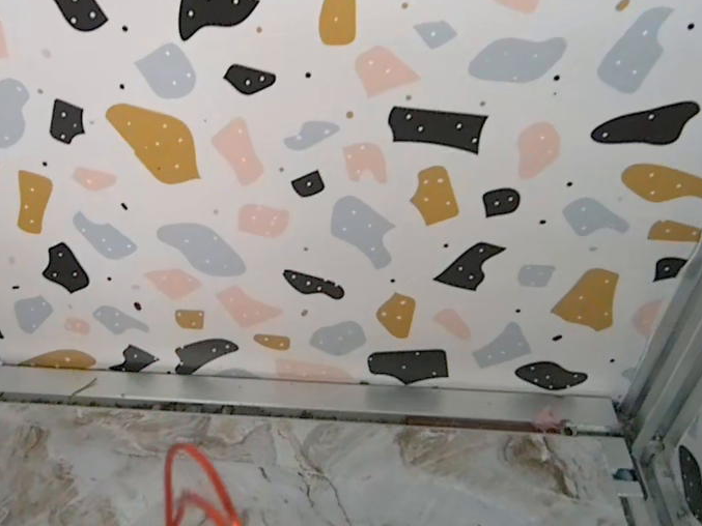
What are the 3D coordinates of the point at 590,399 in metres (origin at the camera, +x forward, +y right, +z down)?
(0.543, 0.166, 0.088)

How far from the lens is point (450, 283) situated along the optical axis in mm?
472

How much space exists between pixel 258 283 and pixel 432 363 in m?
0.142

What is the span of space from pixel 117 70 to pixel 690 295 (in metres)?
0.364

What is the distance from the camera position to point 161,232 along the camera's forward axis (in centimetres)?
43.7

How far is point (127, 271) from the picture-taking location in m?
0.458

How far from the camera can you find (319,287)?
47.2 centimetres

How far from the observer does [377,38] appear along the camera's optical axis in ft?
1.163

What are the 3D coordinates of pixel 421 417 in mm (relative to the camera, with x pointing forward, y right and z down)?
(518, 45, 100)

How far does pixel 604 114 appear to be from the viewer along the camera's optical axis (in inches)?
15.37

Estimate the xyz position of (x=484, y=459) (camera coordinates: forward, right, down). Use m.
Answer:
(0.486, 0.082, 0.117)

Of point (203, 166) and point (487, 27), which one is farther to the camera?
point (203, 166)

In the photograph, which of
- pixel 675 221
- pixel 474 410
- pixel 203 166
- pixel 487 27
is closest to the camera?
pixel 487 27

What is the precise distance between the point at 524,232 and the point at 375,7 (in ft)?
0.554

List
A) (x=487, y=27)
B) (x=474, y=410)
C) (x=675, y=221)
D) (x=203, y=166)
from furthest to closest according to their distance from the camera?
(x=474, y=410), (x=675, y=221), (x=203, y=166), (x=487, y=27)

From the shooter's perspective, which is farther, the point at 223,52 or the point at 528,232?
the point at 528,232

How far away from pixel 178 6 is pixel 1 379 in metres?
0.310

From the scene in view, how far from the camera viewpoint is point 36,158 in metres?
0.396

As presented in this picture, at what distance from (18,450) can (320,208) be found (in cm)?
25.5

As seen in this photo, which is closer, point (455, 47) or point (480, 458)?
point (455, 47)

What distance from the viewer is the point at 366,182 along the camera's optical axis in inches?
16.34

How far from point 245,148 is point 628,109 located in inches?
8.14

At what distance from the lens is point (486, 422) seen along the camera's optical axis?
0.518 m
